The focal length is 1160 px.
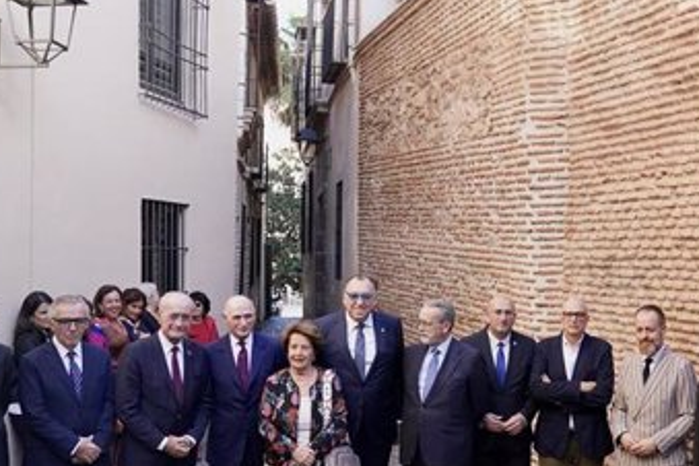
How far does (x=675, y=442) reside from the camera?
20.7ft

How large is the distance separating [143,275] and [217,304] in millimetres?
2329

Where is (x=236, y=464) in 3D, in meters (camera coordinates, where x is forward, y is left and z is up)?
(6.99, 0.67, -1.39)

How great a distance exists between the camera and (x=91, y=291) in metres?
9.93

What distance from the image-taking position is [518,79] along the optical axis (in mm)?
9605

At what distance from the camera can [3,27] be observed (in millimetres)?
8104

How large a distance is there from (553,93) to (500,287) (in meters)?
1.86

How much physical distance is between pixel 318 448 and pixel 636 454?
1813 millimetres

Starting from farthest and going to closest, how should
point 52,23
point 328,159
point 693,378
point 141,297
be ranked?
point 328,159 > point 141,297 > point 52,23 > point 693,378

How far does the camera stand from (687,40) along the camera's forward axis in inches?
290

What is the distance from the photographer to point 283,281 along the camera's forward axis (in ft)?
115

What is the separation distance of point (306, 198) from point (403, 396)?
22.7m

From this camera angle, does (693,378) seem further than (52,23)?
No

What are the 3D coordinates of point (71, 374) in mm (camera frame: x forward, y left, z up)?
(6433, 1502, -768)

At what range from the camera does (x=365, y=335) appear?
719cm

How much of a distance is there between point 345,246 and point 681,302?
11397 mm

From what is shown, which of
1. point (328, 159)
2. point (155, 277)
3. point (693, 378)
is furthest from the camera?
point (328, 159)

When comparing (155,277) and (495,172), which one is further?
(155,277)

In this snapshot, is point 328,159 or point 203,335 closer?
point 203,335

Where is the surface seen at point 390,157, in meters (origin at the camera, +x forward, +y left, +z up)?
(14.69, -0.53, 0.95)

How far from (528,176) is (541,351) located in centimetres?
274

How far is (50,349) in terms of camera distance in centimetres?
644

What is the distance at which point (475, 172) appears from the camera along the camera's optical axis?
10873 mm
